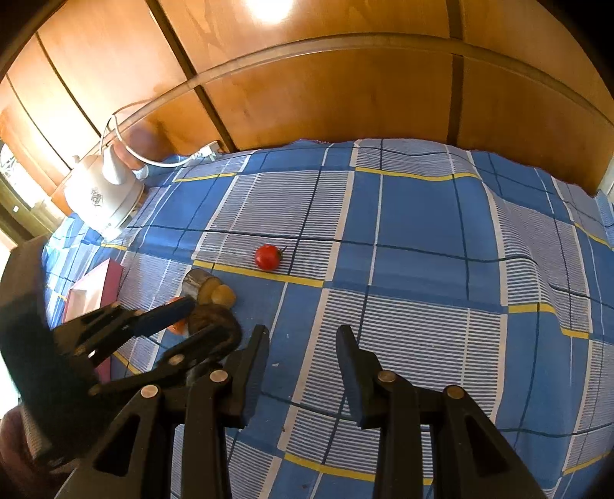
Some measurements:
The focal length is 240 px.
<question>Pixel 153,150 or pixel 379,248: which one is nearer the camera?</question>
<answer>Pixel 379,248</answer>
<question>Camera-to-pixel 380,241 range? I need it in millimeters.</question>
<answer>Around 220 mm</answer>
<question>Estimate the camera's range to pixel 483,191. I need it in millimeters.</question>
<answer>Around 194 mm</answer>
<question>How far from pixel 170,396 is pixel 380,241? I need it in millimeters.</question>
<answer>Around 210 mm</answer>
